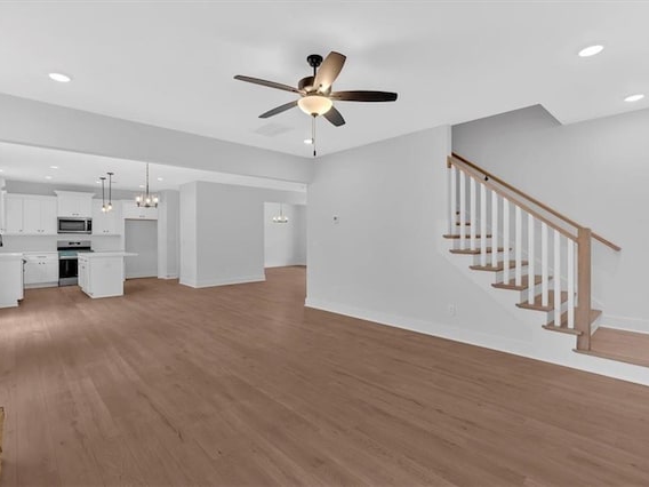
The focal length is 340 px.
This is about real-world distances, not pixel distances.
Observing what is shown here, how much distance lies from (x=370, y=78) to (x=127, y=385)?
349 cm

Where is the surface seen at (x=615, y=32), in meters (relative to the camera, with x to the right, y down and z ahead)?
(2.03, -1.47, 2.39)

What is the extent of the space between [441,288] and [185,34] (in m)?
3.88

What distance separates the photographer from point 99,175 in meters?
7.71

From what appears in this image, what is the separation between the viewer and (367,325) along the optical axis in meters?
5.05

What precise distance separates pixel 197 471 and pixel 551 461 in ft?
6.70

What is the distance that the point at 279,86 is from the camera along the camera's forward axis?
2.38 m

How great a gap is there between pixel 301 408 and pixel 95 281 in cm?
660

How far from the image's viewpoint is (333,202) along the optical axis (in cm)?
592

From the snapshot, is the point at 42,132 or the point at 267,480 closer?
the point at 267,480

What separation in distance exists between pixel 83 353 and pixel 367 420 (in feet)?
10.9

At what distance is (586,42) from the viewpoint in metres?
2.51

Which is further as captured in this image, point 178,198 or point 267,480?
point 178,198

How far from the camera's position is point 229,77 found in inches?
121

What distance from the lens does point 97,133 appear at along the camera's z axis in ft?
12.8

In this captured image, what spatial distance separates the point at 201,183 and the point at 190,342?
5.56 metres

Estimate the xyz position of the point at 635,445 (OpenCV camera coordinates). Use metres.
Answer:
(1.96, 1.27, 2.16)

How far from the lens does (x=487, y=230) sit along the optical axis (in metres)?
4.97

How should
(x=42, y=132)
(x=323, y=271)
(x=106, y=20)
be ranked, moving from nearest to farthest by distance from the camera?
1. (x=106, y=20)
2. (x=42, y=132)
3. (x=323, y=271)

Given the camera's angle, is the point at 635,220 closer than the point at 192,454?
No

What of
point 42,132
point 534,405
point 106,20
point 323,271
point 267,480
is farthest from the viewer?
point 323,271

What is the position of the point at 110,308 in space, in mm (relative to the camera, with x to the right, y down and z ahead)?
(-3940, 1188, 6240)

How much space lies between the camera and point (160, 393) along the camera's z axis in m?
2.84
